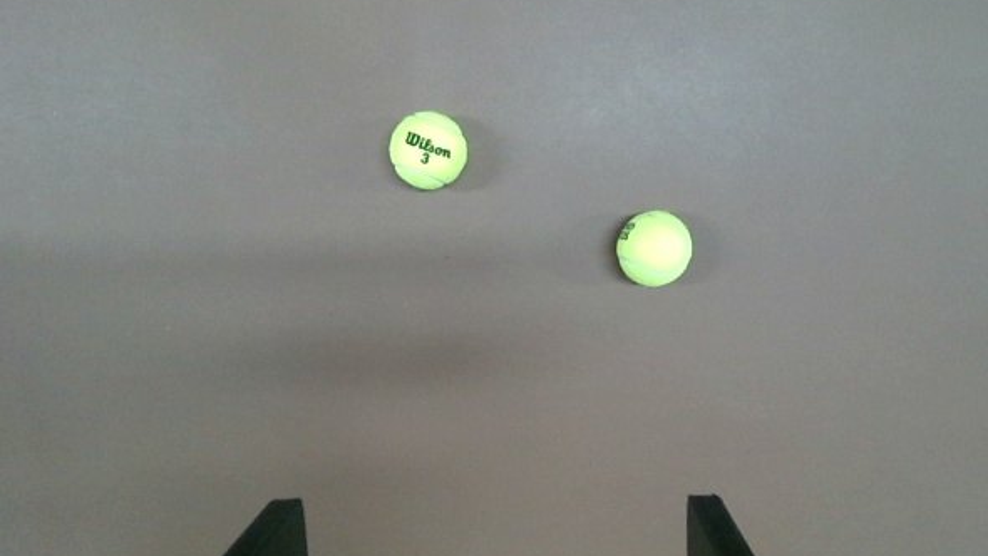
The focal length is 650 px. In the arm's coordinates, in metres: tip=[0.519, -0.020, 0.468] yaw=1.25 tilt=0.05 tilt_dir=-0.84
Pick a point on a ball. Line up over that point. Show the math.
Ball: at (429, 151)
Spot straight below the gripper: (536, 254)
Gap right in the picture ≈ -0.089 m
Gap up in the picture ≈ 0.099 m
Picture right, in the arm's axes = (cos(yaw), sin(yaw)) = (cos(1.25), sin(1.25)) = (0.315, 0.949)
Picture up, in the arm's axes = (-sin(yaw), cos(yaw)) = (-0.949, 0.315)
Move = gap right × picture right + gap up × picture up = -0.089 × (0.315, 0.949) + 0.099 × (-0.949, 0.315) = (-0.122, -0.053) m
Target = tip + move = (0.519, -0.020) + (-0.122, -0.053) = (0.397, -0.073) m
Distance to move = √((-0.122)² + (-0.053)²) = 0.133 m
Lined up already (within 0.02 m)? 0.133 ≥ 0.02, so no
